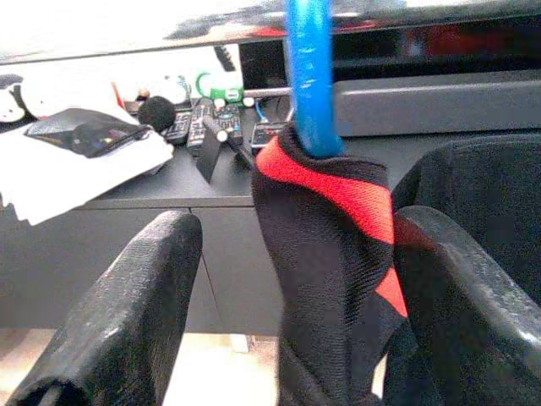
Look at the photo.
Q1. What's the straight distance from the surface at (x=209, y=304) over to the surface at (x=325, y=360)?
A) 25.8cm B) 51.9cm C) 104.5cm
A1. B

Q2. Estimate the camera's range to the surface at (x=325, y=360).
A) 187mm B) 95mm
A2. B

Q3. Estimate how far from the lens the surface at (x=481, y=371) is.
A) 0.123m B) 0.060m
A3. B

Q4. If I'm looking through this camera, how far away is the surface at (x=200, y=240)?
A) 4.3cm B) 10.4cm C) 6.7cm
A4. B

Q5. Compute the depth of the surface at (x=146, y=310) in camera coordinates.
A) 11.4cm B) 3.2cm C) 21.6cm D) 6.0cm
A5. D

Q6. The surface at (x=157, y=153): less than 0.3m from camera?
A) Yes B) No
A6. B

